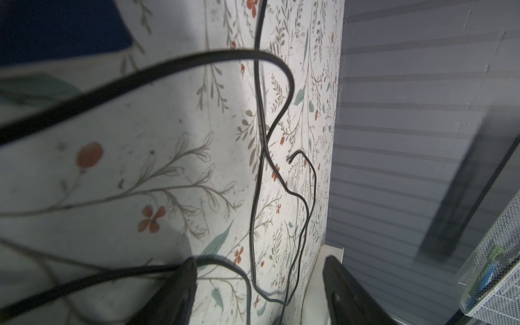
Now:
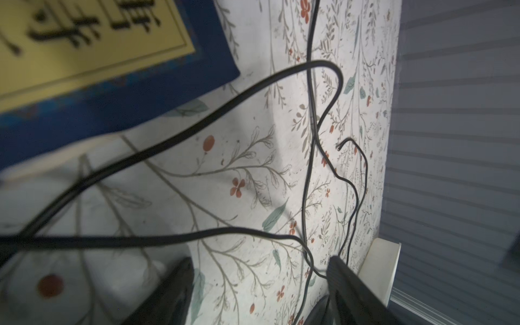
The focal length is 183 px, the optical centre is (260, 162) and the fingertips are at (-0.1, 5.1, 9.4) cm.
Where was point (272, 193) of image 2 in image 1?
[210, 219]
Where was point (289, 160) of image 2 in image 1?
[233, 176]
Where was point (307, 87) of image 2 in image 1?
[255, 91]
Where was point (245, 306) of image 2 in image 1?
out of view
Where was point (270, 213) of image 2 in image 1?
[208, 245]
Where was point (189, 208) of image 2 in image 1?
[42, 268]
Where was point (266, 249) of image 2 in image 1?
[202, 291]
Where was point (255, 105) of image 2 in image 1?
[182, 104]
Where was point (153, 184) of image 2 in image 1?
out of view
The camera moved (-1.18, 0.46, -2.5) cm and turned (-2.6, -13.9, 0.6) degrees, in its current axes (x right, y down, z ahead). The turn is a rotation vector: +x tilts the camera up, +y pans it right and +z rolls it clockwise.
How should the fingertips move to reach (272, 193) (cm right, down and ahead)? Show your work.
Same point in image 1: (210, 219)
Lens distortion: small
With the camera's turn undone = (210, 219) rotated by (2.6, 13.9, -0.6) degrees = (256, 208)
Disparity in x = 256 − 272 = -16 px
Pixels from centre = 256 − 260 = -4 px
Depth = (focal length × move right − pixels from centre × move ahead) ÷ disparity = (183 × (-1.18) − (-4) × (-2.5)) ÷ (-16) = (-215.94 − 10) ÷ (-16) = -225.94 ÷ (-16) = 14.1 cm
Right of the camera ≈ 0.9 cm
Down from the camera ≈ 2.2 cm
From the fingertips = (right, down, depth) − fingertips = (0.9, 2.2, 14.1) − (-0.1, 5.1, 9.4) = (1.0, -2.9, 4.7) cm
Between the fingers? no
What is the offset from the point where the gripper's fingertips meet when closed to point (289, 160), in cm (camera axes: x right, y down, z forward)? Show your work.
Same point in image 1: (233, 176)
Lens distortion: small
With the camera's turn undone = (233, 176) rotated by (2.6, 13.9, -0.6) degrees = (278, 168)
Disparity in x = 278 − 289 = -11 px
Pixels from centre = 278 − 260 = 18 px
Depth = (focal length × move right − pixels from centre × move ahead) ÷ disparity = (183 × (-1.18) − 18 × (-2.5)) ÷ (-11) = (-215.94 − (-45)) ÷ (-11) = -170.94 ÷ (-11) = 15.5 cm
Right of the camera = (x − centre x) × depth ÷ focal length = (289 − 260) × 15.5 ÷ 183 = 2.5 cm
Down from the camera = (y − centre y) × depth ÷ focal length = (160 − 162) × 15.5 ÷ 183 = -0.2 cm
From the fingertips = (right, down, depth) − fingertips = (2.5, -0.2, 15.5) − (-0.1, 5.1, 9.4) = (2.6, -5.3, 6.1) cm
Between the fingers? no
